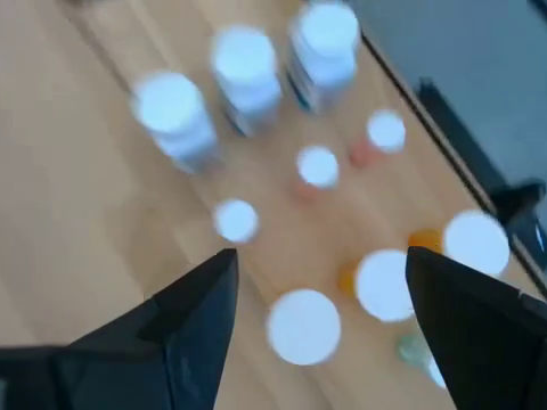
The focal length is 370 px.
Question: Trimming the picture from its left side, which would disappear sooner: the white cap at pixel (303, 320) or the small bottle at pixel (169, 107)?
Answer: The small bottle.

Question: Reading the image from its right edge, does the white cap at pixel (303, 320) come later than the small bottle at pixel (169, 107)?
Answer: No.

